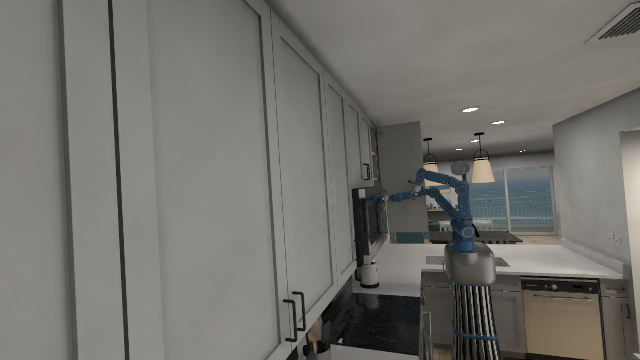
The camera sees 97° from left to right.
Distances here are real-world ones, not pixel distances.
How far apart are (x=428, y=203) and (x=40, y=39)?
10037 millimetres

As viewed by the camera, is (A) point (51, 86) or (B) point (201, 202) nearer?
(A) point (51, 86)

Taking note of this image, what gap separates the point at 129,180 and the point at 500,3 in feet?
4.221

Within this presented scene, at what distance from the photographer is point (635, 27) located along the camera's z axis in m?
1.254

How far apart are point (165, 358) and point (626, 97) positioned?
140.17 inches

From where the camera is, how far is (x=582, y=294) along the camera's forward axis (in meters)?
2.661

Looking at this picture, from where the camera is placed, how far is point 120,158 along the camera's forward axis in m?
0.424

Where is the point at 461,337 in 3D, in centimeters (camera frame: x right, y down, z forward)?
(111.9, 124.6, 224.5)

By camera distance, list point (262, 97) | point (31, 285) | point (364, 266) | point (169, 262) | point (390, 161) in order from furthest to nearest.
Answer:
point (390, 161) > point (364, 266) > point (262, 97) > point (169, 262) > point (31, 285)

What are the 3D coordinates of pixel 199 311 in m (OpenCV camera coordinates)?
(-0.237, 0.259, 0.559)

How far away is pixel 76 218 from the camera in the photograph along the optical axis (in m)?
0.365

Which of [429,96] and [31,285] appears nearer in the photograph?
[31,285]

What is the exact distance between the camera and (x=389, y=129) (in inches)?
112.94

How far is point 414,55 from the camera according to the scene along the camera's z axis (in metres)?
1.408

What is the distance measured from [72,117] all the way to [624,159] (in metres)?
3.676

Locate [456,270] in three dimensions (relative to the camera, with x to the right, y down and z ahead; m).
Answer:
(1.071, 0.710, 2.226)

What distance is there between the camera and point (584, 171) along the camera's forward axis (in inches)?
121.74

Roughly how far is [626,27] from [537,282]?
2399 mm

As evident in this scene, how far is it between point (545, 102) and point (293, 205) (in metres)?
2.725

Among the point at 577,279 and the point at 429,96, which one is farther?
the point at 577,279

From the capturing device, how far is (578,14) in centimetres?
113.5

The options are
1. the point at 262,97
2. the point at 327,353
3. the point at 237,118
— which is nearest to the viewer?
the point at 237,118

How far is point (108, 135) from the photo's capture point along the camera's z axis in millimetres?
410
